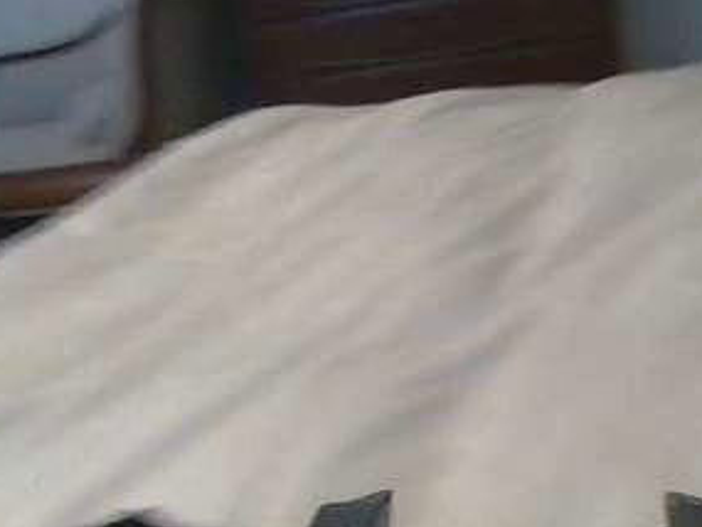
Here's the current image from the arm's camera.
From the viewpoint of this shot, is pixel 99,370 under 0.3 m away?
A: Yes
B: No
B
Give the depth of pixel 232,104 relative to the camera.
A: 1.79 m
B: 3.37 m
B
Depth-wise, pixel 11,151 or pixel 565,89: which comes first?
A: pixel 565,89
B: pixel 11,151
A
